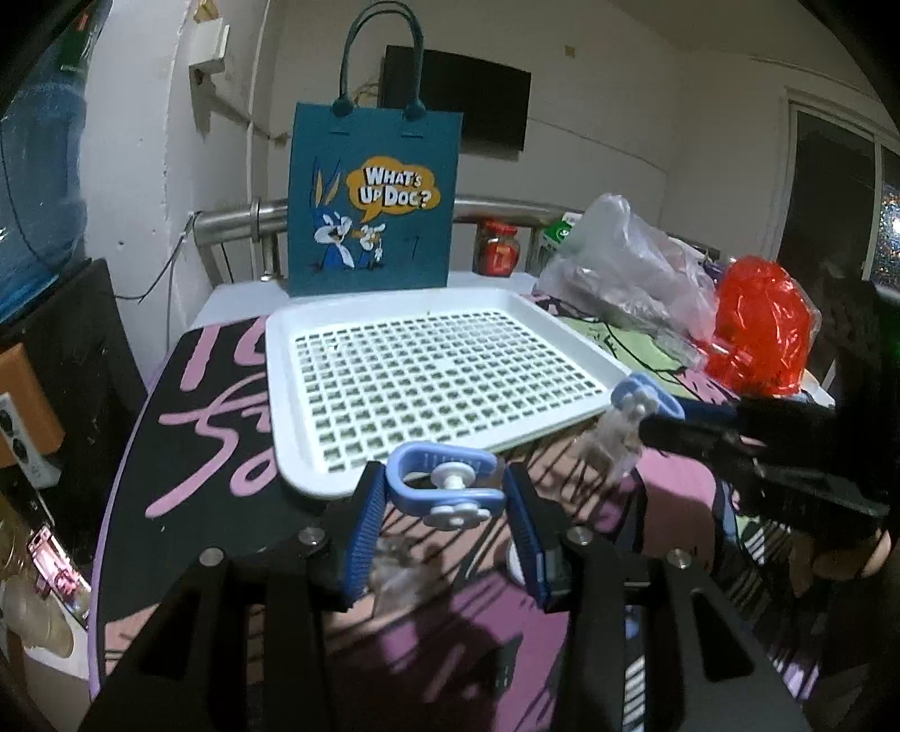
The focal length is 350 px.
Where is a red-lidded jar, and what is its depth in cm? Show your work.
Position in the image: (495, 248)
Edge pixels: (476, 246), (519, 251)
Span in pixels = sqrt((519 - 476)**2 + (251 - 246)**2) = 43 px
Actual span ~ 8.1 cm
Distance = focal length * actual span / span in pixels = 350 * 8.1 / 43 = 65.9 cm
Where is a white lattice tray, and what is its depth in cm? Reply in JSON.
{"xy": [473, 367], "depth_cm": 32.8}
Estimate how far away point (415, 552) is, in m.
0.181
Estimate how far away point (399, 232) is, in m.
0.496
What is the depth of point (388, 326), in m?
0.382
